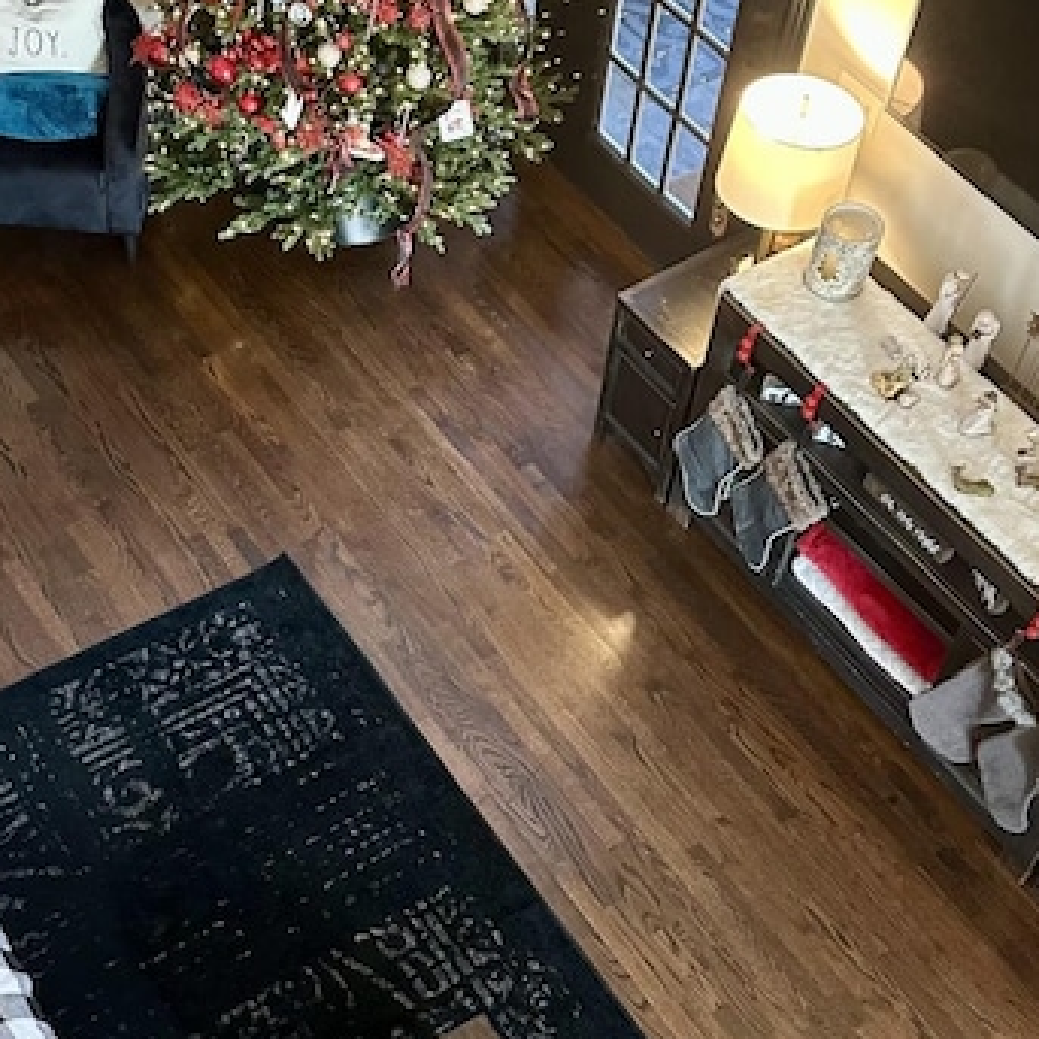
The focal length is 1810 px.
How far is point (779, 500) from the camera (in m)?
4.55
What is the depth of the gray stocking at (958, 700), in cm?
419.1
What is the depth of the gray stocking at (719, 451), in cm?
462.5
